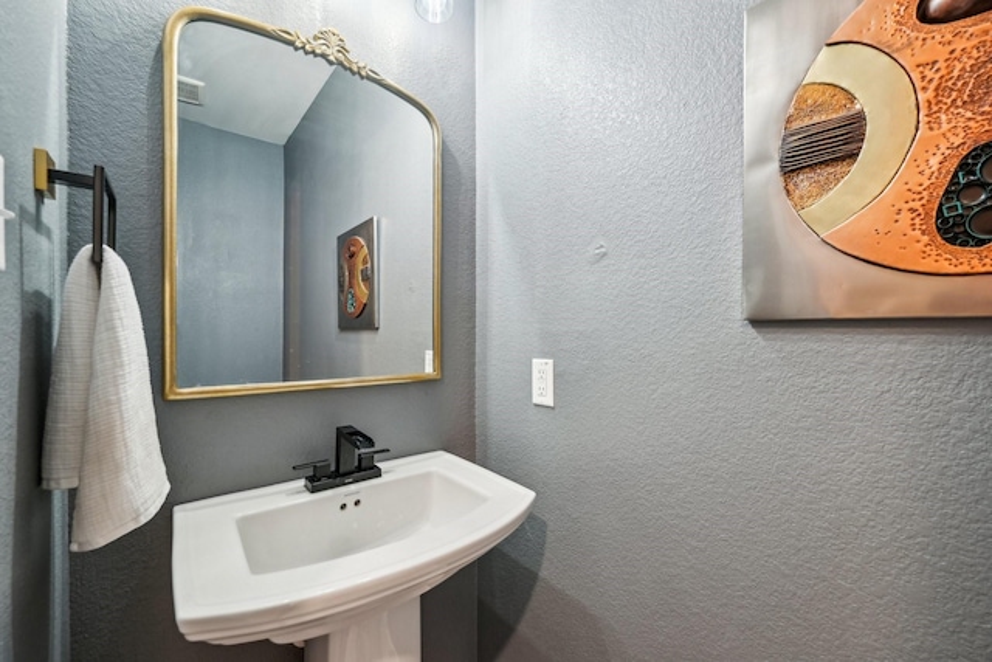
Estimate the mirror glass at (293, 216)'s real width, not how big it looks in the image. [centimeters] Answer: 57.5cm
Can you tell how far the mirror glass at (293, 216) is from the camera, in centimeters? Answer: 102.7cm
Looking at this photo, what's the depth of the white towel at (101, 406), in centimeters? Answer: 67.9cm
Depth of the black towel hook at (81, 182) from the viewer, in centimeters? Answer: 69.8cm
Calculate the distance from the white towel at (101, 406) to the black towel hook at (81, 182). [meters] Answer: 0.318m
